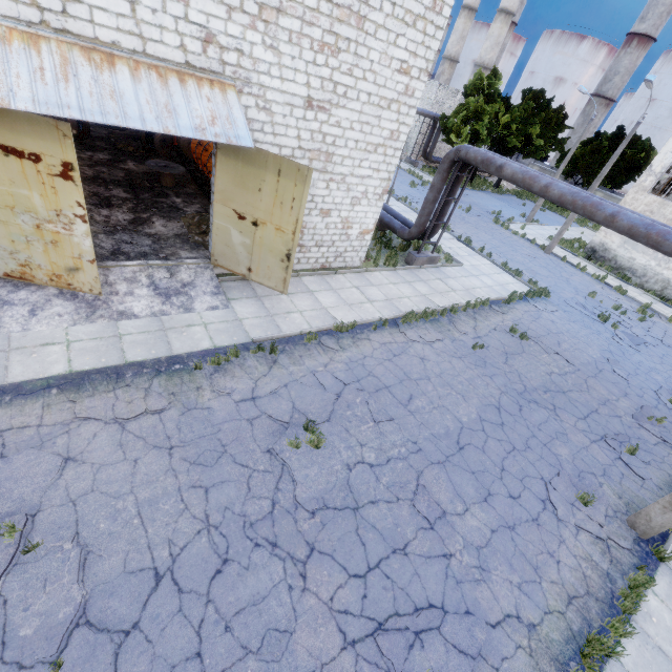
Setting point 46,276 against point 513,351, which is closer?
point 46,276

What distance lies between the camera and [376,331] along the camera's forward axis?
37.0 ft

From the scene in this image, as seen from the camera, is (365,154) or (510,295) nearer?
(365,154)

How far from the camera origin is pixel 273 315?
1044cm

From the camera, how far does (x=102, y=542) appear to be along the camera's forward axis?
5.07 metres

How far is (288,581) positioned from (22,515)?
4.08 m

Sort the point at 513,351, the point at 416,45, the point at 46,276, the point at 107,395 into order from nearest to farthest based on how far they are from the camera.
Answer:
the point at 107,395, the point at 46,276, the point at 416,45, the point at 513,351

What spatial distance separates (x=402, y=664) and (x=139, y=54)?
1206cm

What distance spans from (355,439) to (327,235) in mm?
8003

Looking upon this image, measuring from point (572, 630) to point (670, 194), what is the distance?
3754 cm

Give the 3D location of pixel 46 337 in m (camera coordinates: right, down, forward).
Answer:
(-6.54, 0.04, 7.60)

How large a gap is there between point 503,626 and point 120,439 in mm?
7485

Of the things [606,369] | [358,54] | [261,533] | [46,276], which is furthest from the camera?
[606,369]

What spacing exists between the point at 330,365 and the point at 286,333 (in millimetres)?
1607

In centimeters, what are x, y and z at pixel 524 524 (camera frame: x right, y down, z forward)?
(404, 404, 720)

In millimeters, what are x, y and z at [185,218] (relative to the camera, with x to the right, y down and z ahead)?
(-5774, -4486, 12875)

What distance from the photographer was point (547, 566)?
662 cm

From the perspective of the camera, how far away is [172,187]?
14805mm

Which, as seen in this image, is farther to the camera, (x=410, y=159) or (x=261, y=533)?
(x=410, y=159)

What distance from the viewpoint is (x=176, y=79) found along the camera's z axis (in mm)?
7348

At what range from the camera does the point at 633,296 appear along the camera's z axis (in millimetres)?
22359

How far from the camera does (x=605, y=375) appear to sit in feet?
43.1

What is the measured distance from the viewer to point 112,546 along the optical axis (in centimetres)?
506
